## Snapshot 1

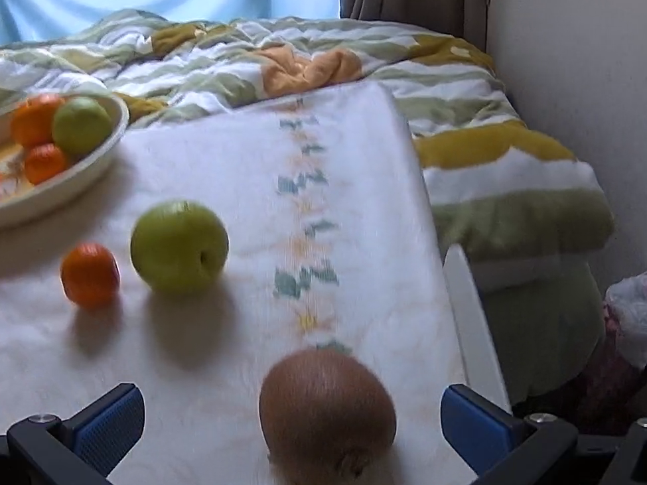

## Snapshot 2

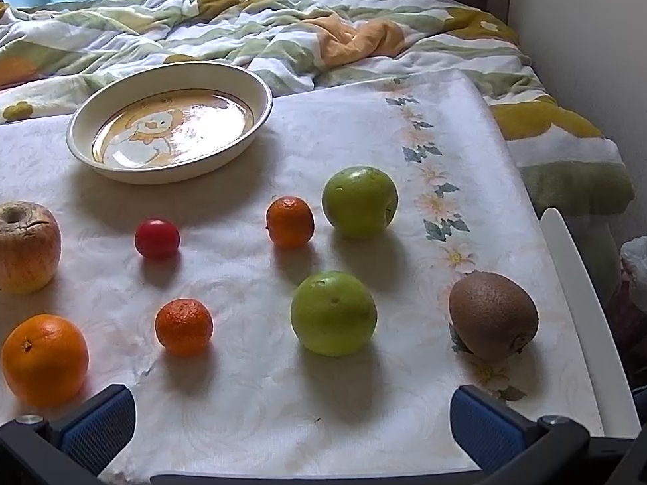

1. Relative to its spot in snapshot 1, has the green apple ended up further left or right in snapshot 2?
Right.
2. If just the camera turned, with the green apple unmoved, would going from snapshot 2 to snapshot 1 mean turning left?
No.
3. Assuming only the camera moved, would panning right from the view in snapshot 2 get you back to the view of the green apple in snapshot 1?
Yes.
